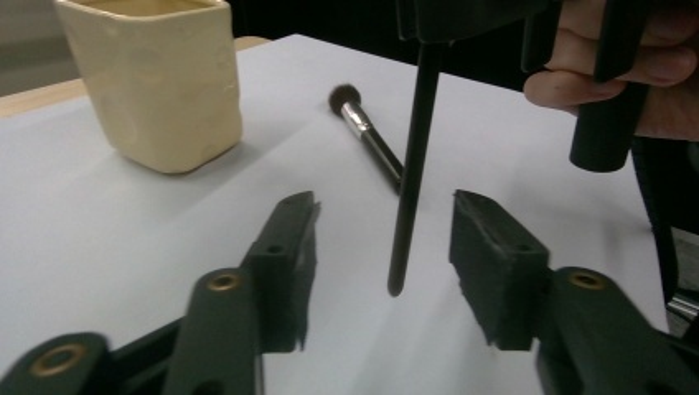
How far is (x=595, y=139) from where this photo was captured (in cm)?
16.1

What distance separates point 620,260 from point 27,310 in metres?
0.339

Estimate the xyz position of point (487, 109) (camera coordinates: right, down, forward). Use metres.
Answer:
(0.158, -0.100, 0.405)

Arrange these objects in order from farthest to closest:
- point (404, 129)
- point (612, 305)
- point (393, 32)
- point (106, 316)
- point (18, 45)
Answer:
point (18, 45) > point (393, 32) > point (404, 129) > point (106, 316) > point (612, 305)

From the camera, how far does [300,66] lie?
453 mm

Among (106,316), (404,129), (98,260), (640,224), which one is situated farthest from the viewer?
(404,129)

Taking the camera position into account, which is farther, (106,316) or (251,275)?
(106,316)

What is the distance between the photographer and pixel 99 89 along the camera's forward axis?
0.224 m

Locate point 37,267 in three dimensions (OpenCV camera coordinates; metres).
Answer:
(-0.164, 0.037, 0.186)

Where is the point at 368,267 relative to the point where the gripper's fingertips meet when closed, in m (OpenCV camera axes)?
(0.001, 0.035, 0.097)

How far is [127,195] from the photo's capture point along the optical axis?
0.237m

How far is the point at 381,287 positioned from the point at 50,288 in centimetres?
17.0

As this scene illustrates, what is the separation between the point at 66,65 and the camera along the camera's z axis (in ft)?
3.998

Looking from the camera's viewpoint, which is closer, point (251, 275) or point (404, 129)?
point (251, 275)

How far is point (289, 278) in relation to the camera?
73mm

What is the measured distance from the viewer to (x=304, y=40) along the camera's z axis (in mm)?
545

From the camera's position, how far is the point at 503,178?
297 mm

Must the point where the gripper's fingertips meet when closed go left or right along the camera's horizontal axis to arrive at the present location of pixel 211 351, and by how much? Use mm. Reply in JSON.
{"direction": "left", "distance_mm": 31}

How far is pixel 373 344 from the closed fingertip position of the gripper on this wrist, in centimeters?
8.7

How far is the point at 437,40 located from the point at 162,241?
193 mm

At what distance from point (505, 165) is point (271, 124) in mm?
215

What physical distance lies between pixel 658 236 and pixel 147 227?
35.1cm

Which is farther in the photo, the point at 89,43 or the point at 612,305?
the point at 89,43

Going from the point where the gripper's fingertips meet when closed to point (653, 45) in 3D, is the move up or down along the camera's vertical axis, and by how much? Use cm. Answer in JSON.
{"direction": "up", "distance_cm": 6.3}

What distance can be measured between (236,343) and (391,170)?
225 millimetres

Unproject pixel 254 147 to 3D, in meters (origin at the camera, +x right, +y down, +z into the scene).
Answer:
(-0.078, -0.042, 0.298)

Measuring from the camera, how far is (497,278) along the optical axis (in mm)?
75
